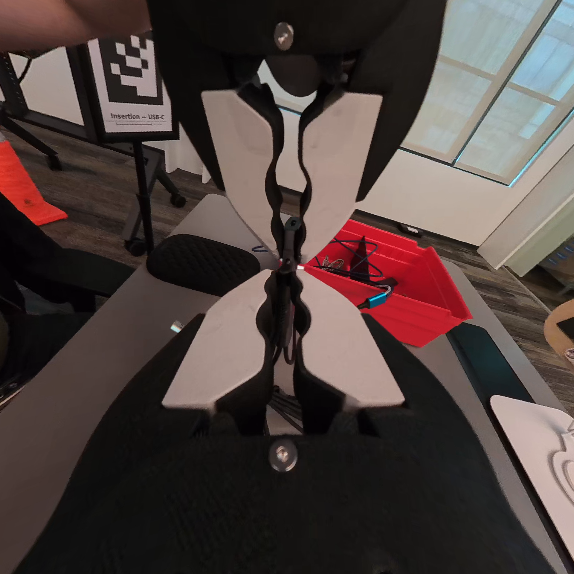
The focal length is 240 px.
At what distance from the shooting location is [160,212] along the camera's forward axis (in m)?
1.843

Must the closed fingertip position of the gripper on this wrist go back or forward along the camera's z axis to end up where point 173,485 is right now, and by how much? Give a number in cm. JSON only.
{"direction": "back", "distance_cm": 9.9}

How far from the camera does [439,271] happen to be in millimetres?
452

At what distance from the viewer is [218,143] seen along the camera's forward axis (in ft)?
0.332

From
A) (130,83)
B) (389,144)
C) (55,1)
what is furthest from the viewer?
(130,83)

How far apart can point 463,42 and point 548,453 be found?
10.041ft

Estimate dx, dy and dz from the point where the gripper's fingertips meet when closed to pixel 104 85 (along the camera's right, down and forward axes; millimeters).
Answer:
(-424, -463, 416)

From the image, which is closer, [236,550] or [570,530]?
[236,550]

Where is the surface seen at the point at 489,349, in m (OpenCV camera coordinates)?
(0.401, 0.123, 0.477)

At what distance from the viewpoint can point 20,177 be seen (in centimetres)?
128.0

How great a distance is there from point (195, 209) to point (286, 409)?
0.493 m

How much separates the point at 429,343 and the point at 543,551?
0.259m

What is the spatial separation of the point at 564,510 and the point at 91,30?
700mm

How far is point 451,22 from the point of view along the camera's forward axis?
1962 millimetres

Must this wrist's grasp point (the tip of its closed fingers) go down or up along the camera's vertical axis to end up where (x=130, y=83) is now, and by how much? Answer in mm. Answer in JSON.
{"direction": "up", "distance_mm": 501}

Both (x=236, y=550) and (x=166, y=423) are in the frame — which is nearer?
(x=236, y=550)

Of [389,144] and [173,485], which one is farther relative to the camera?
[389,144]

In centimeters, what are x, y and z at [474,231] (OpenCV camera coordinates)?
(231.0, -67.9, 296.5)

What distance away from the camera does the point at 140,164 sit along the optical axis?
0.743 meters

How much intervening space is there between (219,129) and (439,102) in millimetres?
3135

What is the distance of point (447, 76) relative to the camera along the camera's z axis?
85.33 inches

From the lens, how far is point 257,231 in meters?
0.133

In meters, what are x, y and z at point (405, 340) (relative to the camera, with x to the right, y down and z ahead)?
(0.206, 0.093, 0.420)

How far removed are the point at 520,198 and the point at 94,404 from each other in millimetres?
3858

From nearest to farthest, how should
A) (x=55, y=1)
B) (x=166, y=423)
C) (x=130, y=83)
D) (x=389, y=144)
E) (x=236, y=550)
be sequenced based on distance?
(x=236, y=550) → (x=166, y=423) → (x=389, y=144) → (x=55, y=1) → (x=130, y=83)

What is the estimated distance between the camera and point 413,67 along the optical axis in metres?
0.075

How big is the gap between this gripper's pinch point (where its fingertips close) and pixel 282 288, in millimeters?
11
